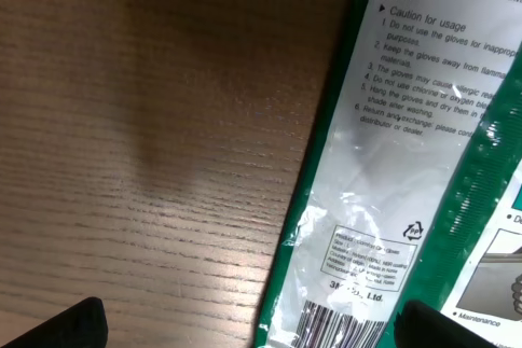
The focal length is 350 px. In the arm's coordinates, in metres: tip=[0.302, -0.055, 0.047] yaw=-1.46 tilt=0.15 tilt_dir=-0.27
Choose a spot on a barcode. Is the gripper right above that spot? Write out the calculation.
Barcode: pixel (337, 339)
Where the gripper would land: (239, 230)
Gap right in the picture ≈ 0.043 m
Gap up in the picture ≈ -0.049 m
Picture right, in the arm's axes = (cos(yaw), sin(yaw)) = (cos(-1.46), sin(-1.46)) = (0.111, -0.994)
Picture up, in the arm's axes = (-sin(yaw), cos(yaw)) = (0.994, 0.111)
Move = gap right × picture right + gap up × picture up = 0.043 × (0.111, -0.994) + (-0.049) × (0.994, 0.111) = (-0.044, -0.048) m
Goal = tip + move = (0.302, -0.055) + (-0.044, -0.048) = (0.258, -0.103) m
Length of the move = √((-0.044)² + (-0.048)²) = 0.065 m
Lined up (within 0.02 m)? 0.065 ≥ 0.02, so no
